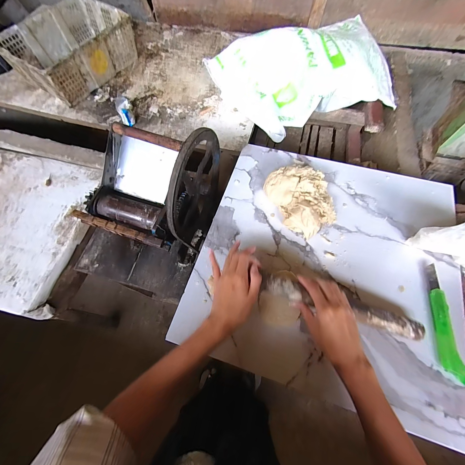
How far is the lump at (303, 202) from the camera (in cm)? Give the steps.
Edge pixels: (279, 167), (318, 231)
Physical size: about 16.1 cm
Size in pixels = sqrt((318 - 279)^2 + (231 - 167)^2) = 75 px
Focal length: about 230 px
Depth = focal length * physical size / size in pixels = 230 * 16.1 / 75 = 49.4 cm
